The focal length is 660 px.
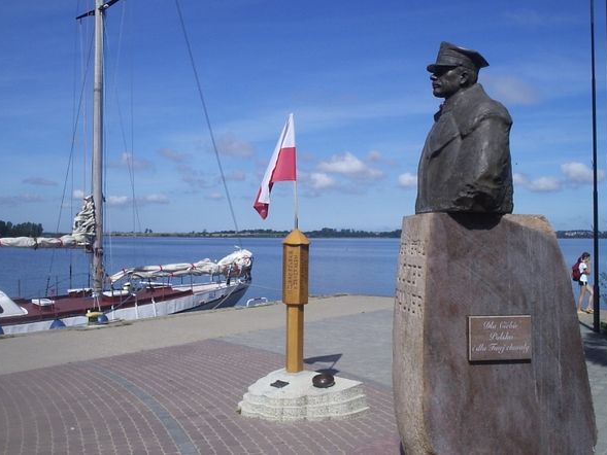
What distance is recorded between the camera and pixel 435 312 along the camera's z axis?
4.57m

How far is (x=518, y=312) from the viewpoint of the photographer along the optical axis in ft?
15.6

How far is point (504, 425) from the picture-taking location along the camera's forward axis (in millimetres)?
4651

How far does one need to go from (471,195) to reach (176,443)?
3.90 metres

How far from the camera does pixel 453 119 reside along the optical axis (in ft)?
16.0

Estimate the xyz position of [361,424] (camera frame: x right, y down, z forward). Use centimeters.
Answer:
(62, 213, 714)

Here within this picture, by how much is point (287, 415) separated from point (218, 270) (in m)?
19.3

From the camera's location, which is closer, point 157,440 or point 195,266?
point 157,440

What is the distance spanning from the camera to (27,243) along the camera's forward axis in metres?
23.4

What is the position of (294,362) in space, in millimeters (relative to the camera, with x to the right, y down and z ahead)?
(-113, 1655, 8063)

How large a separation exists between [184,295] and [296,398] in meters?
16.6

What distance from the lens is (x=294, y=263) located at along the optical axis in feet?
27.1

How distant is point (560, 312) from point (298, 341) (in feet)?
12.9

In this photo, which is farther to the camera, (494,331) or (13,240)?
(13,240)

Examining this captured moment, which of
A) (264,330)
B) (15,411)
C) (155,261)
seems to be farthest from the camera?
(155,261)

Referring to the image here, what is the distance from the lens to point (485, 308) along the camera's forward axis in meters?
4.67

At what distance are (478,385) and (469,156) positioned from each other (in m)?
1.61

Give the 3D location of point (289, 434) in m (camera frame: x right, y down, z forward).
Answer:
(-0.15, 2.14, 6.79)

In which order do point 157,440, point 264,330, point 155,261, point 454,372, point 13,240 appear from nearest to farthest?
point 454,372 → point 157,440 → point 264,330 → point 13,240 → point 155,261

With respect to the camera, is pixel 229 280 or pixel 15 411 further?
pixel 229 280

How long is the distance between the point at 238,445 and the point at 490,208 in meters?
3.49

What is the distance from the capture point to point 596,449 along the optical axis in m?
6.15

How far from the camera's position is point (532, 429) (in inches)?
185
